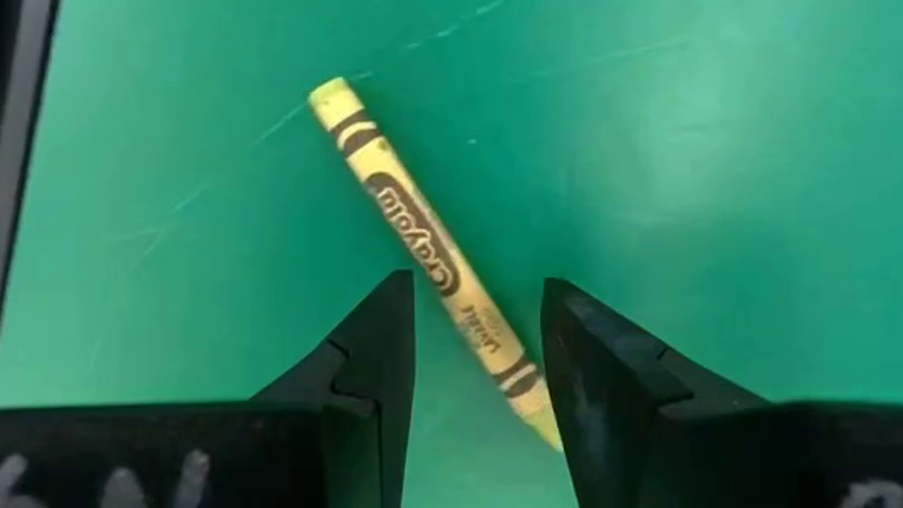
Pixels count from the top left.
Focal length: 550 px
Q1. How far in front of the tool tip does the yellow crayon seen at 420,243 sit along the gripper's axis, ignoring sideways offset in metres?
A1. Approximately 0.005 metres.

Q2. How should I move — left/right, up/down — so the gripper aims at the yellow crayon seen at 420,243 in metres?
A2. Left by 0.013 metres, up by 0.011 metres.

